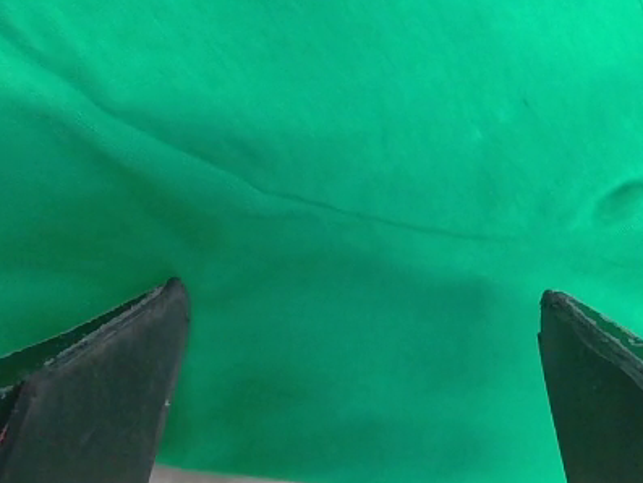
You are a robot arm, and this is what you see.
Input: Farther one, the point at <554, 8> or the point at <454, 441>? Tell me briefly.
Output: The point at <454, 441>, I'd say.
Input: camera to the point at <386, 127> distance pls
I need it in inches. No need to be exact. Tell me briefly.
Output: I'd say 6 inches.
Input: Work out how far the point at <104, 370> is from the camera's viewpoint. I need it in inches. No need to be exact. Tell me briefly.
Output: Its depth is about 4 inches.
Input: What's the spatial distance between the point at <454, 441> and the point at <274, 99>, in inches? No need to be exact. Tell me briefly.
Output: Approximately 5 inches.
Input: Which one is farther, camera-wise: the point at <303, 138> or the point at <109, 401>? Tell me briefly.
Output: The point at <303, 138> lies farther out.
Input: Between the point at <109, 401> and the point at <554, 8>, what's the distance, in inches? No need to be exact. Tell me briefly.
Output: My estimate is 6 inches.
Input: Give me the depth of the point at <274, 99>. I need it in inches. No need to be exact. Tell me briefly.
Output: Looks like 6 inches.
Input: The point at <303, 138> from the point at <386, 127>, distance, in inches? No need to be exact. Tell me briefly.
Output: Roughly 1 inch in a straight line.
